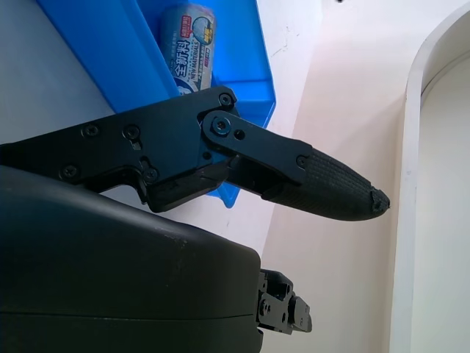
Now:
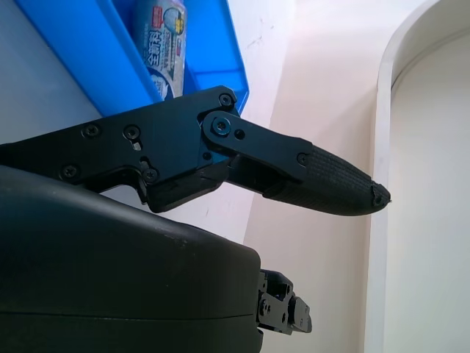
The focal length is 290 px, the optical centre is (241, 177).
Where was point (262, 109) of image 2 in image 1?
[286, 118]
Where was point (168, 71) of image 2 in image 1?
[195, 82]
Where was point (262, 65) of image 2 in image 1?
[287, 73]
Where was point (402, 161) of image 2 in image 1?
[431, 174]
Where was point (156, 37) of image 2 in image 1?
[184, 47]
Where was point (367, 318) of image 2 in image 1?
[392, 340]
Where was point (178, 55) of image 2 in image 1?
[205, 66]
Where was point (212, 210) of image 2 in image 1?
[232, 221]
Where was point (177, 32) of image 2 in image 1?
[205, 42]
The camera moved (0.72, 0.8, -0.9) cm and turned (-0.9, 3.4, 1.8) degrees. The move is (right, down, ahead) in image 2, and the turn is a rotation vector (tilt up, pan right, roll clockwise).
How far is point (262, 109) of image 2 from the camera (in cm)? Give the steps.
Same point in image 1: (286, 118)
Lens distortion: small
Without the rotation = (286, 118) rotated by (0.9, -3.4, -1.8) degrees = (267, 113)
Shift in x = 267 - 262 = 5 px, too small to triangulate
Estimated depth ≈ 55.6 cm
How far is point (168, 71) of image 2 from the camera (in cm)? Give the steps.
Same point in image 1: (195, 82)
Lens distortion: small
Without the rotation = (195, 82) rotated by (0.9, -3.4, -1.8) degrees = (174, 78)
Shift in y = 78 - 71 = 7 px, too small to triangulate
Estimated depth ≈ 23.5 cm
